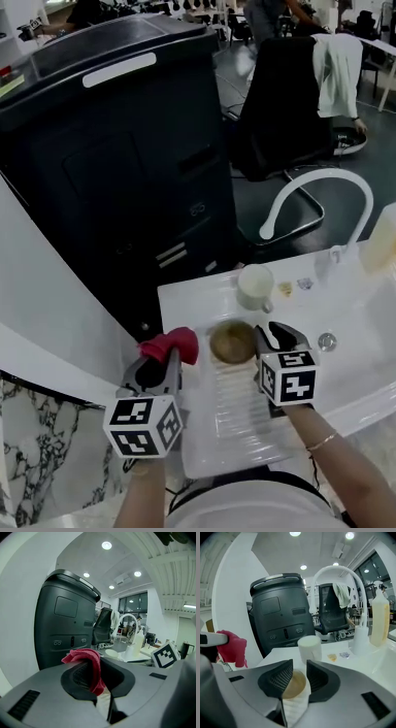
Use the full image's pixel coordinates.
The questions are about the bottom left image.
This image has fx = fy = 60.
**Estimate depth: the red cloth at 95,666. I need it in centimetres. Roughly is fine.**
9 cm

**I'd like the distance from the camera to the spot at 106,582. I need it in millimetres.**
5014 mm

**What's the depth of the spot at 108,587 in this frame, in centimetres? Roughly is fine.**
603 cm

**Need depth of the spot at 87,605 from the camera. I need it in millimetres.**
482 mm

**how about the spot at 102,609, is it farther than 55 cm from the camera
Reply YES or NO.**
YES

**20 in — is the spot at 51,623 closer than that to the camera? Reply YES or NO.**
YES

